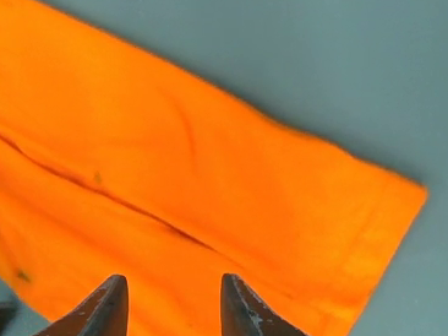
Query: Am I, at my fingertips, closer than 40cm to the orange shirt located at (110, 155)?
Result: yes
